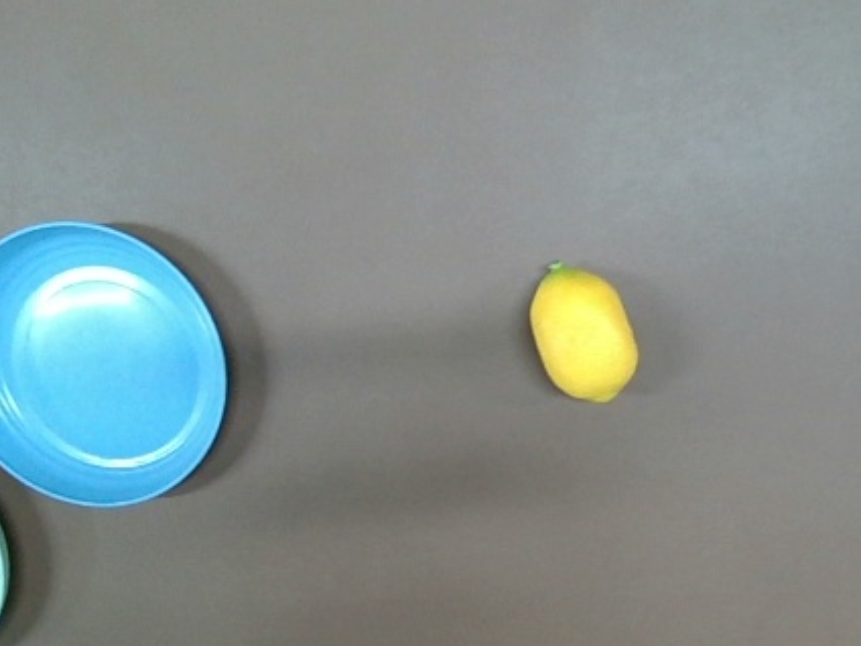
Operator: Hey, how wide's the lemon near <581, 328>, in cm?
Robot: 5.8
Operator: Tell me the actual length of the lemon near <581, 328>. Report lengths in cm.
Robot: 9.1
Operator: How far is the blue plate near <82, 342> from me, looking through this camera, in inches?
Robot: 21.6
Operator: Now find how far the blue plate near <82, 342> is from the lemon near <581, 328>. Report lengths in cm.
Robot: 35.6
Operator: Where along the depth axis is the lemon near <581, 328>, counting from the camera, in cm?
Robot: 47.0
